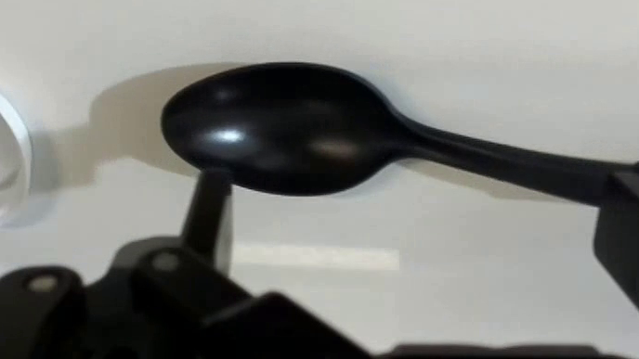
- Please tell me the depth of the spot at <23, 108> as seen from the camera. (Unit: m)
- ~0.348m
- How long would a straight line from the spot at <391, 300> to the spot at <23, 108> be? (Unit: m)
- ~0.215m
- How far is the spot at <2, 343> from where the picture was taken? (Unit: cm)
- ~9.4cm
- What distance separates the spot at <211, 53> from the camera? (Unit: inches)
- ~12.2in
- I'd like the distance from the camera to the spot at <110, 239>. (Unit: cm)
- ~37.8cm
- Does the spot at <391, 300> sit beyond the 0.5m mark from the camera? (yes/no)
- no
